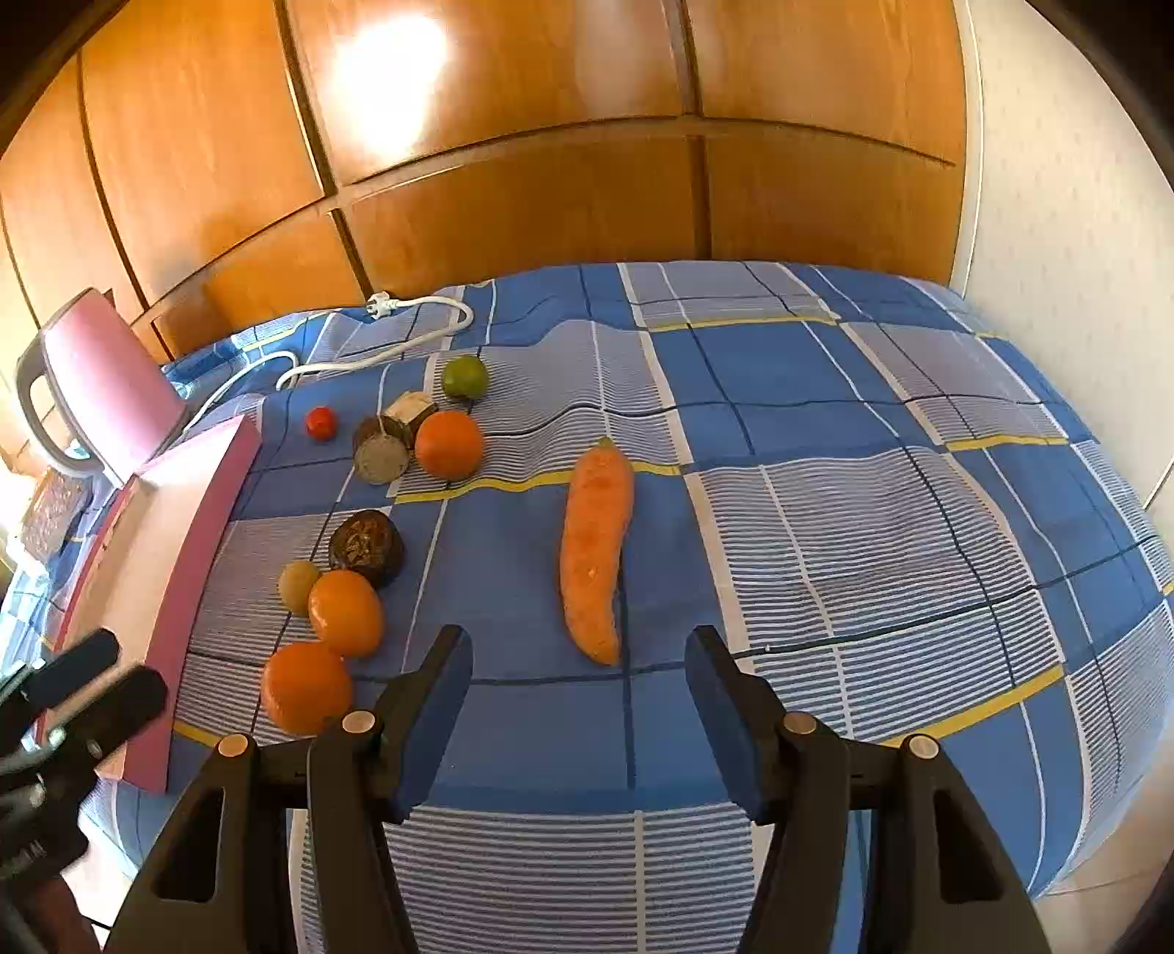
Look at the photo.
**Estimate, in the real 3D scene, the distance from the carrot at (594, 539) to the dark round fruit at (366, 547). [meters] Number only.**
0.107

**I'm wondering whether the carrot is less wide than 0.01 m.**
no

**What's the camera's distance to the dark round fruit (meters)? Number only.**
0.195

